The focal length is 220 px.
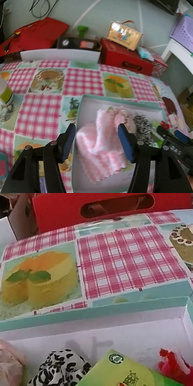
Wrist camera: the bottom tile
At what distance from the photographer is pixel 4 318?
0.253 m

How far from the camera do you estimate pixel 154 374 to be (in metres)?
0.143

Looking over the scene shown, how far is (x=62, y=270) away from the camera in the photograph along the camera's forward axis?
0.290 m

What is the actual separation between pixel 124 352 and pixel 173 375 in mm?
61

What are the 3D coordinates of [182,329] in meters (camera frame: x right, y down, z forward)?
(0.081, 0.037, 0.198)

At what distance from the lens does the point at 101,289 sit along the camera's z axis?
0.840ft

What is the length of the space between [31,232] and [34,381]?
0.388 m

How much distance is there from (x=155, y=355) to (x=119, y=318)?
1.90 inches

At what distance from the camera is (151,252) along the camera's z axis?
28.8cm

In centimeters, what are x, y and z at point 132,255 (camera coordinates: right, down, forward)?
(4.7, -4.6, 29.0)

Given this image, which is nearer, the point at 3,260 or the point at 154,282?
the point at 154,282

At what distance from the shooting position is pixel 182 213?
0.355m

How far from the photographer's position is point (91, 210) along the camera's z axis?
43.1 cm

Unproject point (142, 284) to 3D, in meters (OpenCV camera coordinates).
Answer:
(0.052, -0.006, 0.251)

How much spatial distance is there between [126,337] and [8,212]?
346mm

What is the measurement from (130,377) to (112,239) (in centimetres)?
22.1

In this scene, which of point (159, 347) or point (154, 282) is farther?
point (154, 282)

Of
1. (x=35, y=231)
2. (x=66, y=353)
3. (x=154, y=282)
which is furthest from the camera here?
(x=35, y=231)

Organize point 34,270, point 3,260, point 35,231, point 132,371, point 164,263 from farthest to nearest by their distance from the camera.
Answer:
1. point 35,231
2. point 3,260
3. point 34,270
4. point 164,263
5. point 132,371

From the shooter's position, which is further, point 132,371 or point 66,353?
point 66,353

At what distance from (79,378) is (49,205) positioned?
36.1 centimetres

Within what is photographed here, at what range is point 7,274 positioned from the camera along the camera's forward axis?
1.015ft

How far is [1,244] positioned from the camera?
1.339 ft
